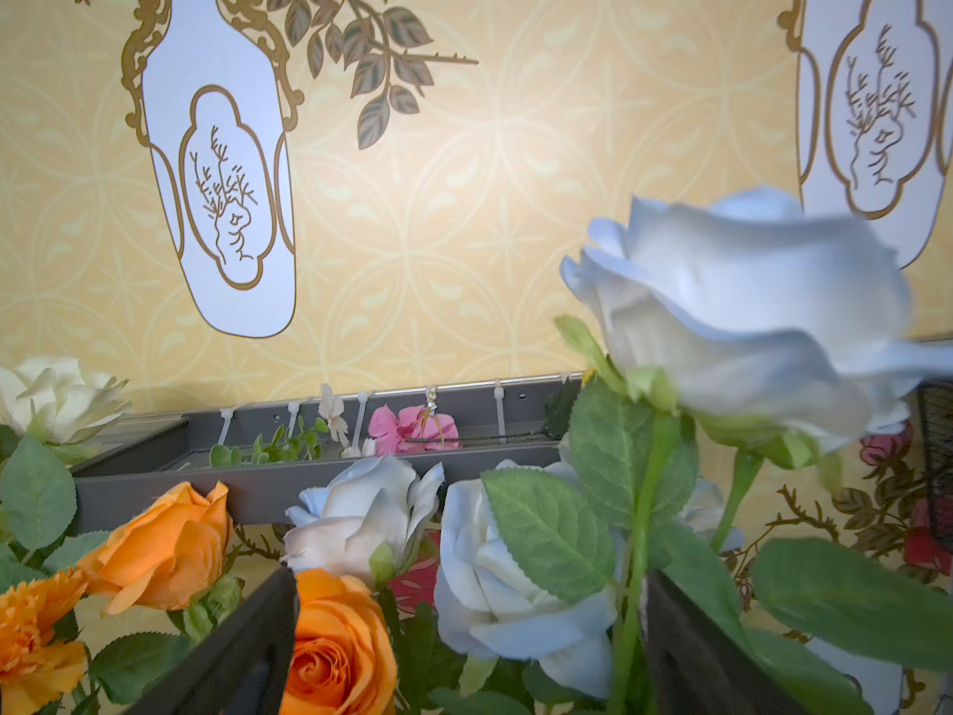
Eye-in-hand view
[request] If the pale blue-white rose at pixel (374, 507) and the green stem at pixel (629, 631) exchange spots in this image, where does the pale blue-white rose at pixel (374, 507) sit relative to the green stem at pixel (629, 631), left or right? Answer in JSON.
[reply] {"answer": "right"}
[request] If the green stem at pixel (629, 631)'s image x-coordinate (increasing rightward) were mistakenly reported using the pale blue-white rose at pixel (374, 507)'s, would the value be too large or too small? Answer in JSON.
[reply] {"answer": "too small"}
